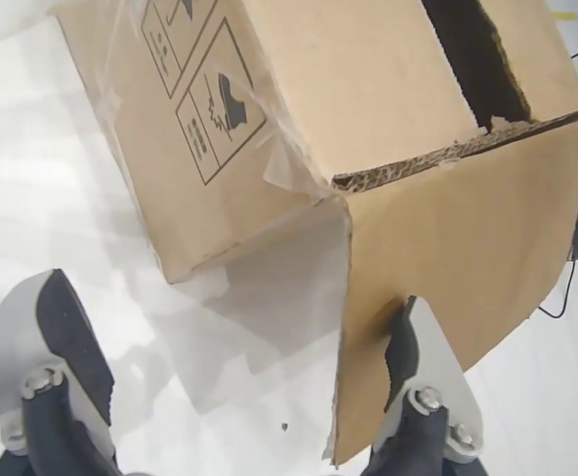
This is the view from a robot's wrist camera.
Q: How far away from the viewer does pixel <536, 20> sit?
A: 10.7in
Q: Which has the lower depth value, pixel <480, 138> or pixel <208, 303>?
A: pixel <480, 138>
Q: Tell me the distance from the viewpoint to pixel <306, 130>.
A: 3.9in
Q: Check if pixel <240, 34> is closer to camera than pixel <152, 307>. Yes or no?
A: yes
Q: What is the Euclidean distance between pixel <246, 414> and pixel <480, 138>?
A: 8.3in
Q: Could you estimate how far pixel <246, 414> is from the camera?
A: 9.0in
